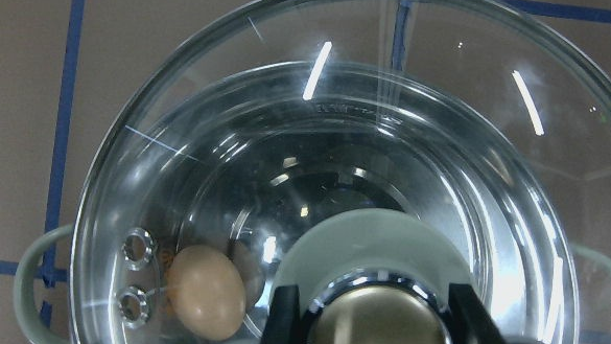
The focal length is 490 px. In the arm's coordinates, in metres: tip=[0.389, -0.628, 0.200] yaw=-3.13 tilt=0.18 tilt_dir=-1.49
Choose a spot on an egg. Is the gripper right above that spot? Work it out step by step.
Egg: at (205, 285)
Spot straight below the gripper: (372, 312)
Gap right in the picture ≈ -0.075 m
Gap up in the picture ≈ -0.006 m, after correcting for the viewing angle (in raw pixels, the point is above the landing spot)
Picture right, in the arm's axes = (cos(yaw), sin(yaw)) = (cos(-3.13), sin(-3.13)) = (-1.000, -0.012)
Picture up, in the arm's axes = (-sin(yaw), cos(yaw)) = (0.012, -1.000)
Move = gap right × picture right + gap up × picture up = -0.075 × (-1.000, -0.012) + (-0.006) × (0.012, -1.000) = (0.075, 0.007) m
Goal = tip + move = (0.389, -0.628) + (0.075, 0.007) = (0.464, -0.621) m
Distance to move = √(0.075² + 0.007²) = 0.075 m
Lined up (within 0.02 m)? 0.075 ≥ 0.02, so no
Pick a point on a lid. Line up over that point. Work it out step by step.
Lid: at (419, 99)
Spot straight below the gripper: (372, 312)
Gap right in the picture ≈ 0.027 m
Gap up in the picture ≈ 0.079 m
Picture right, in the arm's axes = (cos(yaw), sin(yaw)) = (cos(-3.13), sin(-3.13)) = (-1.000, -0.012)
Picture up, in the arm's axes = (-sin(yaw), cos(yaw)) = (0.012, -1.000)
Move = gap right × picture right + gap up × picture up = 0.027 × (-1.000, -0.012) + 0.079 × (0.012, -1.000) = (-0.026, -0.079) m
Goal = tip + move = (0.389, -0.628) + (-0.026, -0.079) = (0.363, -0.707) m
Distance to move = √((-0.026)² + (-0.079)²) = 0.083 m
Lined up already (within 0.02 m)? 0.083 ≥ 0.02, so no
